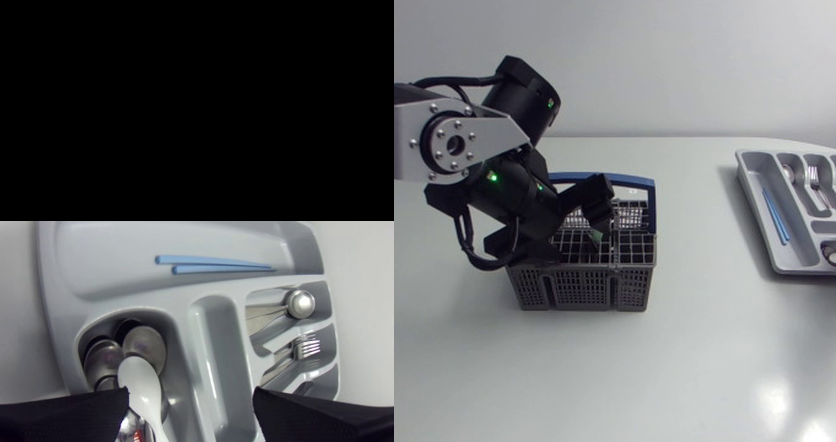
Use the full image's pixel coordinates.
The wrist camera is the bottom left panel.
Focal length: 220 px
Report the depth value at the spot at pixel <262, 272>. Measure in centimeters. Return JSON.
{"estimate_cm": 26.5}
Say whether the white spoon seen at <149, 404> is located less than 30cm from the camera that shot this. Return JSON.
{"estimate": true}
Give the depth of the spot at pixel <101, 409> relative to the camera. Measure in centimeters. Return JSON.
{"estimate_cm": 8.1}
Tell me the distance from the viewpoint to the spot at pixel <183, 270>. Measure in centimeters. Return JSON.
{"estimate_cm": 17.5}
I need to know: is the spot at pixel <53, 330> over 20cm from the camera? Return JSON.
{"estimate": false}
